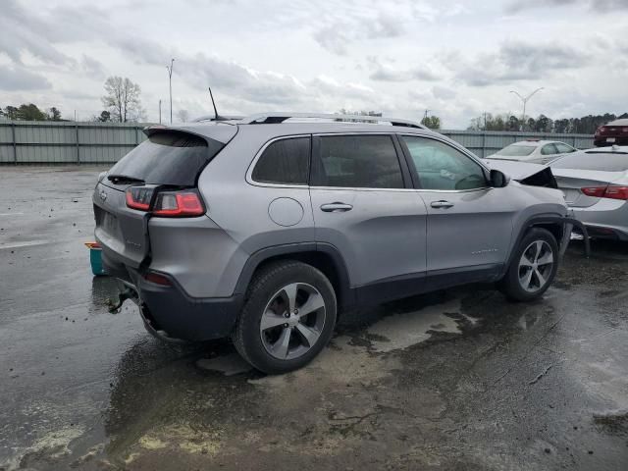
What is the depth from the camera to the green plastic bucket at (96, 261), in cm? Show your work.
Edge pixels: (92, 242), (100, 276)
Physical span across the view ≈ 39.2 cm
Apparent span = √((100 - 92)² + (276 - 242)²) = 35 px
Focal length ≈ 540 px
Depth = focal length × physical span / apparent span = 540 × 39.2 / 35 = 604.8 cm
